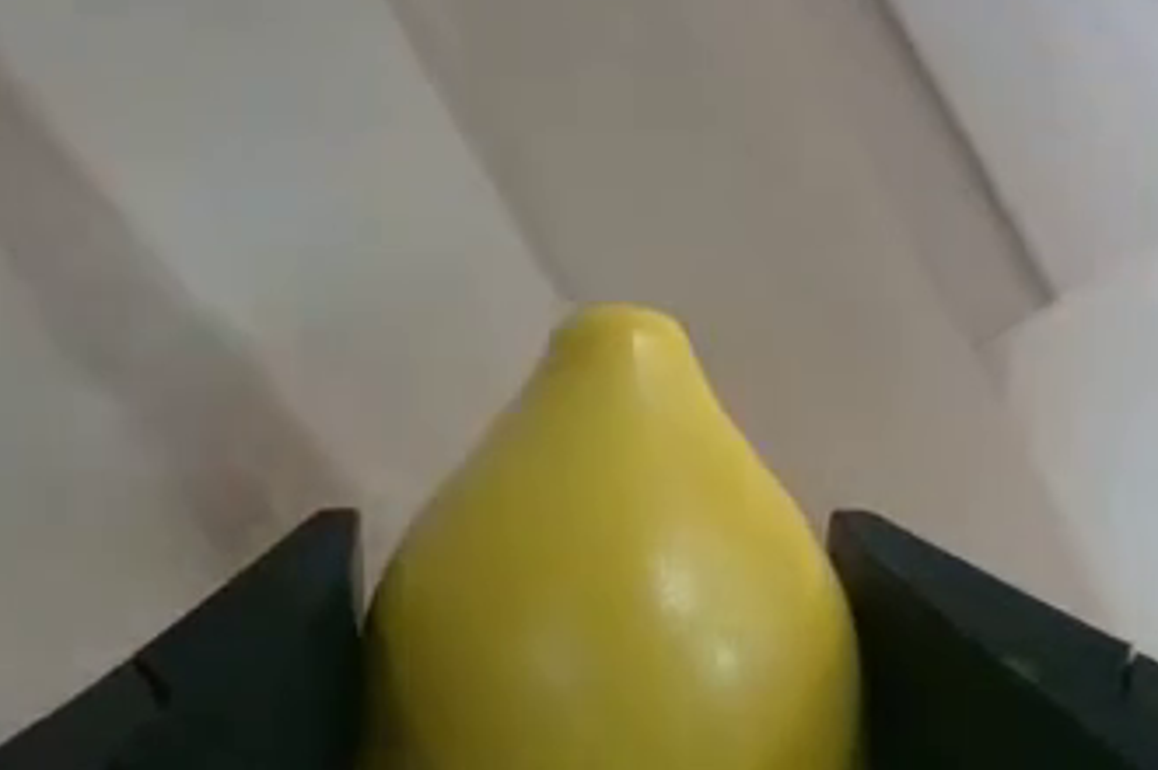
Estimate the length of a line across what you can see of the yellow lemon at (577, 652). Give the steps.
Real span ≈ 3.9 cm
Edges: (369, 652), (855, 652)
Span in pixels = 855 − 369 = 486 px
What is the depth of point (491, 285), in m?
0.147
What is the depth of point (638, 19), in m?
0.145
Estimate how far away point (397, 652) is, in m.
0.091
